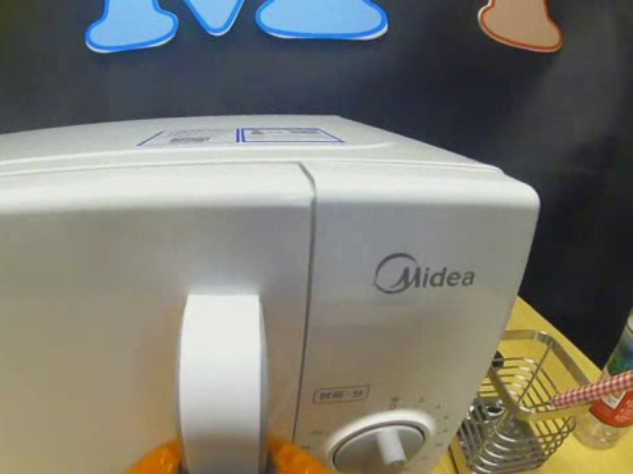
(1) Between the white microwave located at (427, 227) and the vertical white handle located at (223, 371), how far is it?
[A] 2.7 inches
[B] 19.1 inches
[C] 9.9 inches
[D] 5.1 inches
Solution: [A]
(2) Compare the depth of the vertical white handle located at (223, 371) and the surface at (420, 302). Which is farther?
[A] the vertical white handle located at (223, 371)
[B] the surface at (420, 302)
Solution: [B]
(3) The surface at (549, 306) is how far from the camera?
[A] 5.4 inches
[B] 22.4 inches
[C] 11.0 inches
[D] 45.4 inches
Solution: [B]
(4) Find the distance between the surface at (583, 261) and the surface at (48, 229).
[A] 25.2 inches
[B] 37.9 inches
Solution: [A]
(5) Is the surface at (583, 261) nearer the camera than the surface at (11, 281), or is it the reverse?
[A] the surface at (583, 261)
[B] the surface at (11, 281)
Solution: [B]
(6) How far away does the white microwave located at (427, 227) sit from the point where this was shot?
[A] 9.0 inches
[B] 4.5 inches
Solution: [B]
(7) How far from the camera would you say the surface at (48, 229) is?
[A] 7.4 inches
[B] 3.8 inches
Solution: [B]
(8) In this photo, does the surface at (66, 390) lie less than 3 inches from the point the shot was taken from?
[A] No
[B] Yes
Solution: [A]
